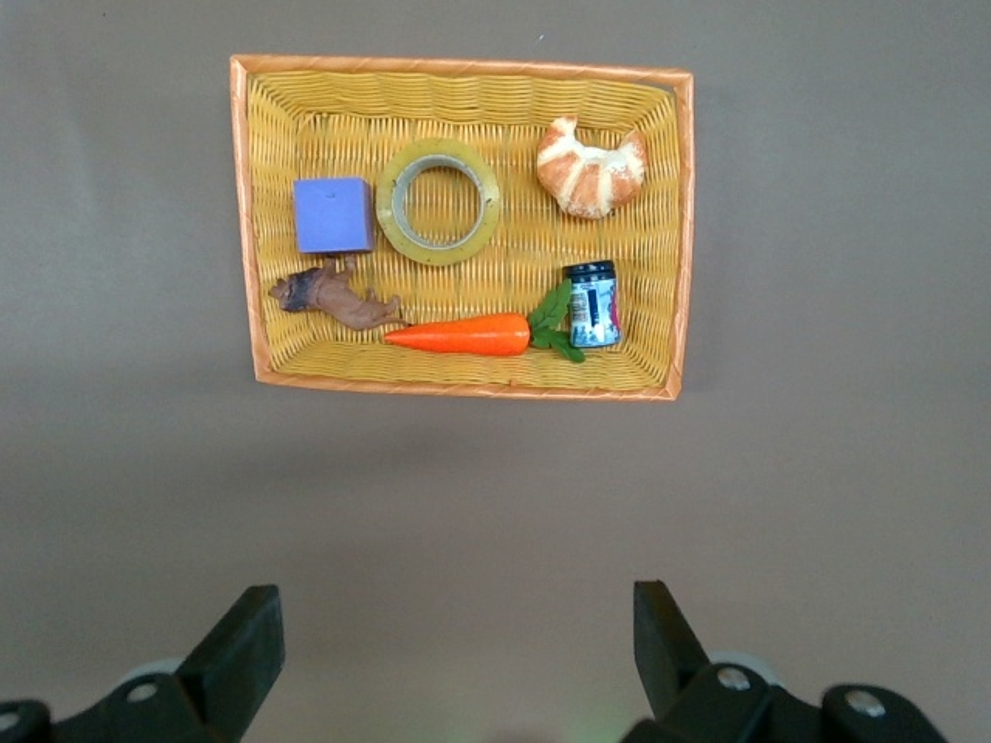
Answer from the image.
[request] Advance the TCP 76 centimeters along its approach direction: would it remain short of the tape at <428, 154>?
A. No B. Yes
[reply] A
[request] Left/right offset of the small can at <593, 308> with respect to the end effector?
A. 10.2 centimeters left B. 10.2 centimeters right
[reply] B
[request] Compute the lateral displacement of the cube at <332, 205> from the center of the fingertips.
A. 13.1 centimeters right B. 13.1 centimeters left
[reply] B
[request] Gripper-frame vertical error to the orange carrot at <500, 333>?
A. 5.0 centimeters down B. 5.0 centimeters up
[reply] B
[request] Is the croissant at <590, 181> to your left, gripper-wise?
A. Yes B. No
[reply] B
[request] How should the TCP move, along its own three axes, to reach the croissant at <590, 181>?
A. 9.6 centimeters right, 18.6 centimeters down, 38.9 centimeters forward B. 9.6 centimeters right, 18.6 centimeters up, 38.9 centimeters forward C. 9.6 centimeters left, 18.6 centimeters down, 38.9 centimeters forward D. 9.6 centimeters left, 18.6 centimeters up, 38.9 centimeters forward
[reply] B
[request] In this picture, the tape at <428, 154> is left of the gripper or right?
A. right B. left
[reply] B
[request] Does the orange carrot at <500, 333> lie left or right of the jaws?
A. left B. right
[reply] B
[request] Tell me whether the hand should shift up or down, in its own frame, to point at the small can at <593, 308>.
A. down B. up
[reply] B
